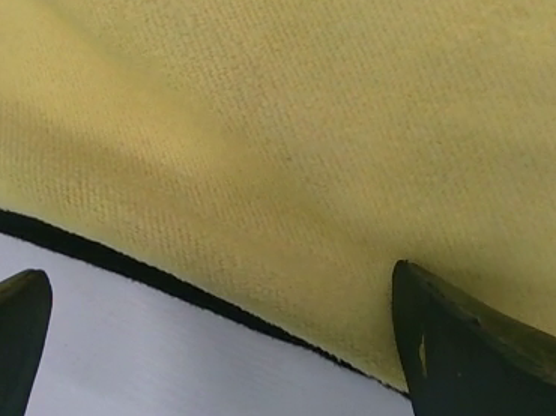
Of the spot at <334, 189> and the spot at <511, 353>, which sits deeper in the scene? the spot at <334, 189>
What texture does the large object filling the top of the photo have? Soft, finely woven fabric
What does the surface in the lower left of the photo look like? Plain, pale greyish-white surface
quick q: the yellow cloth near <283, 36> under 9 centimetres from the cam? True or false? false
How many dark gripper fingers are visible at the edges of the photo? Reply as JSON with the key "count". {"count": 2}
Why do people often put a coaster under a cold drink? It keeps condensation from leaving water marks on the table.
